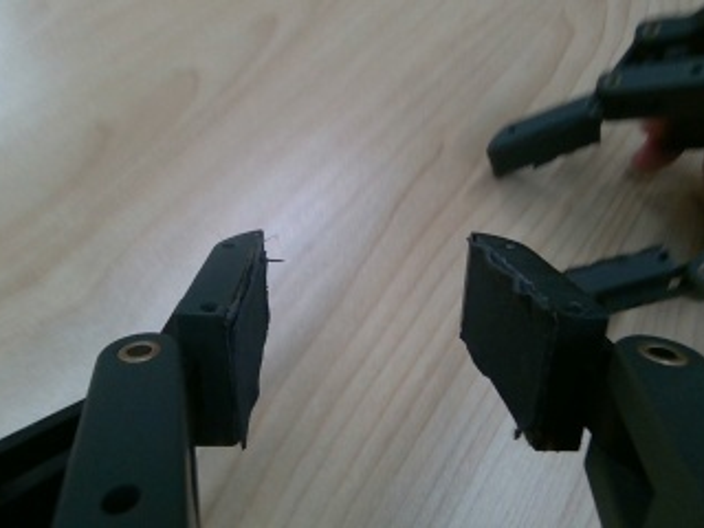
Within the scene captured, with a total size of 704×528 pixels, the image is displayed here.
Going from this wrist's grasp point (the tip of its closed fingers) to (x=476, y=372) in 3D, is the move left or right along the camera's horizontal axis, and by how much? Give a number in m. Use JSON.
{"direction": "right", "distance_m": 0.041}

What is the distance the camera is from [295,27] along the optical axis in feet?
0.734

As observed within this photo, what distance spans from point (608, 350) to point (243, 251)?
0.065m

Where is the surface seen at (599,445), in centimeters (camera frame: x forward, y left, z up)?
(7.4, -3.7, -2.7)

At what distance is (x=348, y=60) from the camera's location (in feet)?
0.731

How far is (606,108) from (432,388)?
124 mm

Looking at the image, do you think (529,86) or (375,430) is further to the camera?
(529,86)

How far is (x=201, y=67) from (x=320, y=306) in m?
0.117

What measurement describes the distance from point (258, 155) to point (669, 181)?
0.652ft

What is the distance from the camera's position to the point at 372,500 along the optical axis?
0.473 ft

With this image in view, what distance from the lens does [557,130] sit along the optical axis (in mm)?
192

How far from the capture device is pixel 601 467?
0.072 m

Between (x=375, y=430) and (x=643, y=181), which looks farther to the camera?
(x=643, y=181)

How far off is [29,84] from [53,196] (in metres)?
0.053

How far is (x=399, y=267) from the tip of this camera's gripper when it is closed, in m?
0.071

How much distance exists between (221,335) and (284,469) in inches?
3.36

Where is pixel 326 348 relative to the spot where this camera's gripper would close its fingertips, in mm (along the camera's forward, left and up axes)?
(49, 11, -26)

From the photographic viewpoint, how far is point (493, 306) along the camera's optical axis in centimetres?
9.1

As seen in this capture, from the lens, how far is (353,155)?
199 mm

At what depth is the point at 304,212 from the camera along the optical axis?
0.595ft

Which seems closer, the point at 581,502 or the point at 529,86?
the point at 581,502

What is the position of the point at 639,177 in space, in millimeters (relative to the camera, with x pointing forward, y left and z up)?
(237, -137, 42)

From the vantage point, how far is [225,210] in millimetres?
173

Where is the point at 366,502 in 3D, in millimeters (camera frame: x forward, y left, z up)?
(143, -4, -72)

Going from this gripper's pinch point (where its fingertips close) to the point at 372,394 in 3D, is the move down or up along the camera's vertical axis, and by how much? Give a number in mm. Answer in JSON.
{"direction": "down", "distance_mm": 41}
